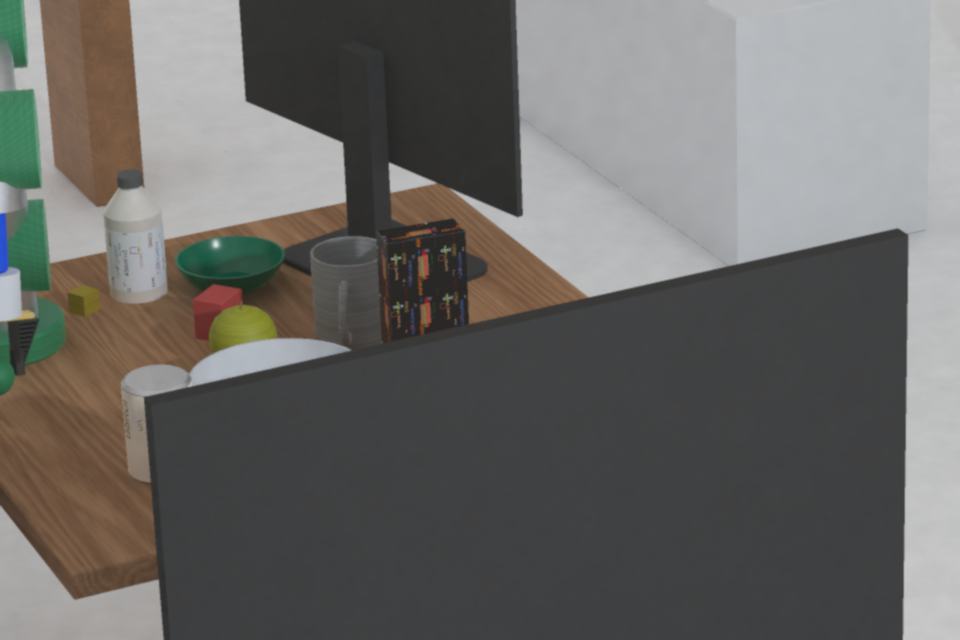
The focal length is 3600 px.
Please tell me whether the spot at pixel (435, 394) or the cube at (83, 300) is farther from the camera. Answer: the cube at (83, 300)
How much distance separates the camera from the monitor at (394, 97)? Answer: 4.20 m
how far away is the bottle at (134, 242) from the camera in this shot Answer: 4.21 m
Does the mug at (346, 292) sit beyond the 8.4 m mark from the camera? Yes or no? Answer: no
